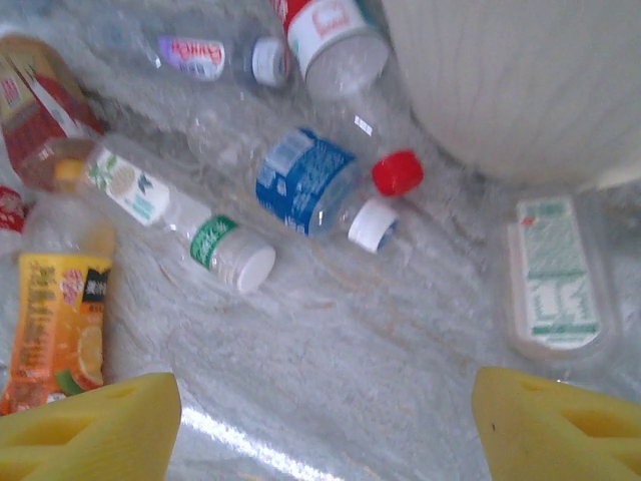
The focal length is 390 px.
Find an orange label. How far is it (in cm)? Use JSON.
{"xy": [56, 361], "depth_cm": 27.7}
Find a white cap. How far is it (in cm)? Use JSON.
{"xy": [375, 222], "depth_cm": 24.1}
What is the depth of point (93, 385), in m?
0.30
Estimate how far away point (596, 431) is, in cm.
7.1
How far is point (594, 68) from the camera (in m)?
0.13
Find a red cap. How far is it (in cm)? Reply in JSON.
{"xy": [397, 174], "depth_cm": 24.6}
